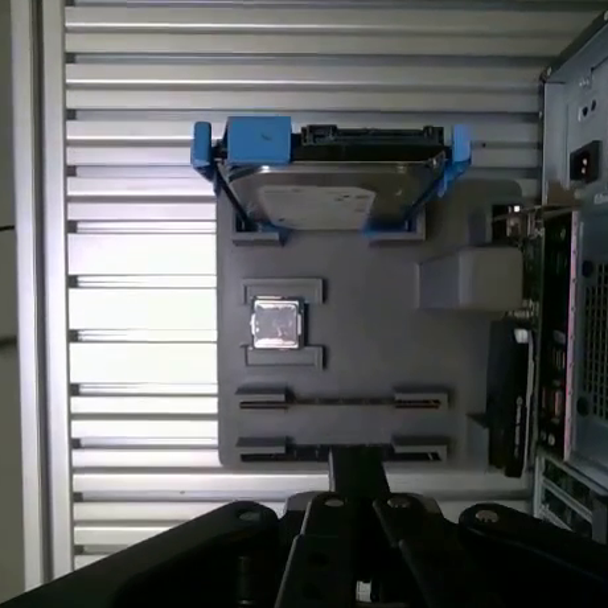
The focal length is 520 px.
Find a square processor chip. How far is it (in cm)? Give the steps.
Location: (278, 316)
Edge pixels: (251, 323), (302, 323)
Size in pixels = 302 − 251 = 51 px
Real size ≈ 3.4 cm
Depth = focal length × real size ÷ size in pixels = 520 × 3.4 ÷ 51 = 34.7 cm
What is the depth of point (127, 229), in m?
0.38
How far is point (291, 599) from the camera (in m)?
0.08
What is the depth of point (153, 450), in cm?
38.2
